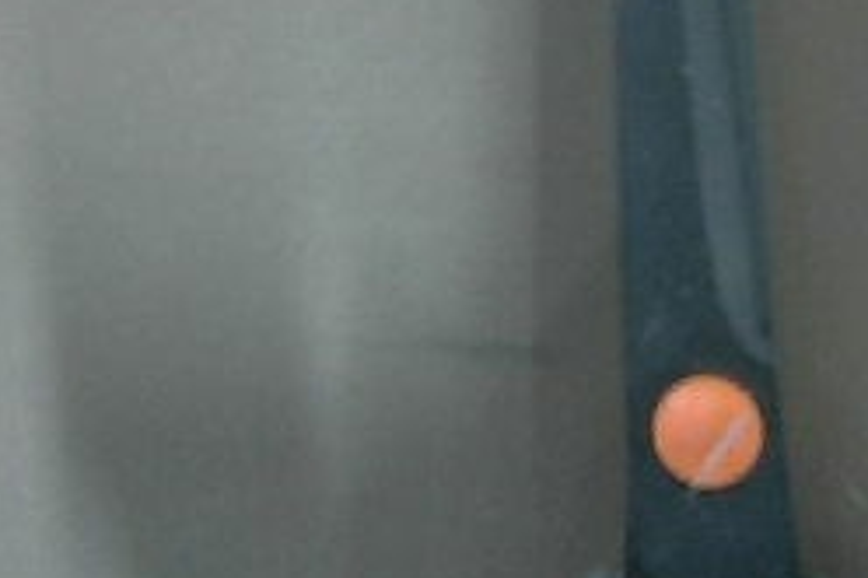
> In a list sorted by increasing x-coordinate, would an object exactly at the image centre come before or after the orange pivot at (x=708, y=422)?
before
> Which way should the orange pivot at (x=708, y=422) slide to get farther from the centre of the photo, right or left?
right
